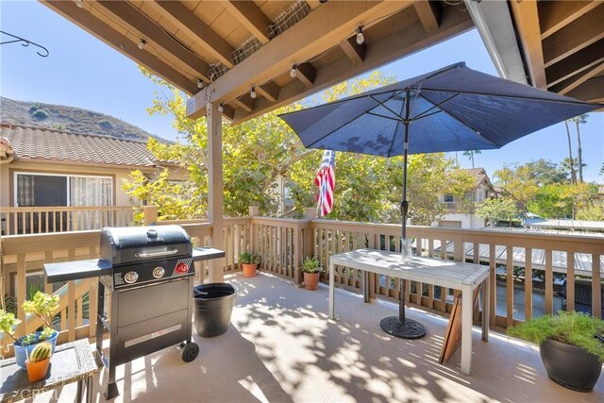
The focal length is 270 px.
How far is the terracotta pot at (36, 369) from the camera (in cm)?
139.6
